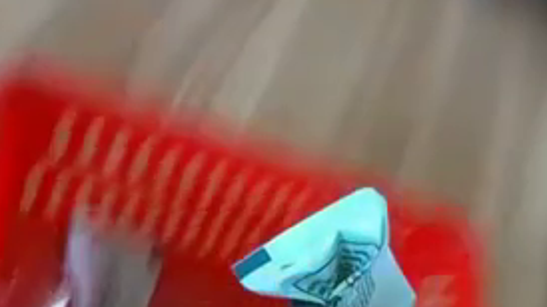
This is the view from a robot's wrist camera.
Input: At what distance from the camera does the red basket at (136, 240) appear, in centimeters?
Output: 20cm
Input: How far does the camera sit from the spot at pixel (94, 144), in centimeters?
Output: 17cm
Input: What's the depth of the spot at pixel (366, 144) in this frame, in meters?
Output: 0.28m
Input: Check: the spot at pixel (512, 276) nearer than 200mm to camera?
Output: no
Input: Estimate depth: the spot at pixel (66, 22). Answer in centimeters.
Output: 22cm
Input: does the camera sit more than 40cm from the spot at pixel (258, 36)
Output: no
